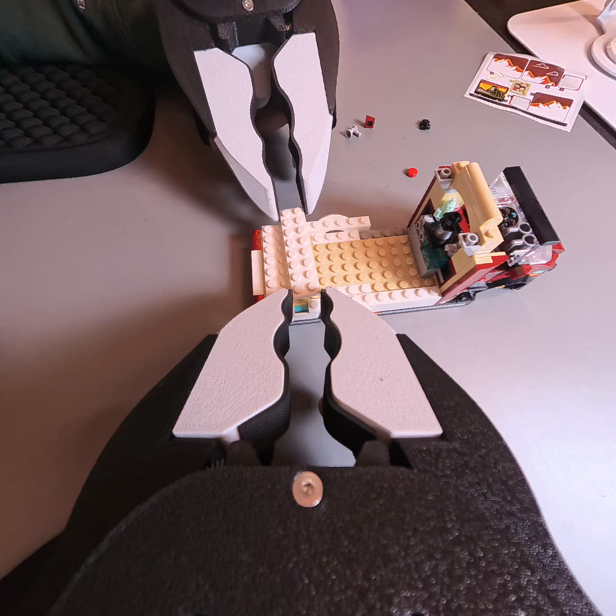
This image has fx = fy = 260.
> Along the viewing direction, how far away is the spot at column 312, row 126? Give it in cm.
15.1 centimetres
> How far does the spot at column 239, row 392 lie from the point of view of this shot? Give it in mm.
73 millimetres
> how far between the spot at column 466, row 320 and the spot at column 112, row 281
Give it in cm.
24.7 centimetres
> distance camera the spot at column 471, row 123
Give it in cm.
23.7 centimetres
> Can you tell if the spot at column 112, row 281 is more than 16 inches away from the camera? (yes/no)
no
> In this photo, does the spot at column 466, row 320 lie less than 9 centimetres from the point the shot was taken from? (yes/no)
no
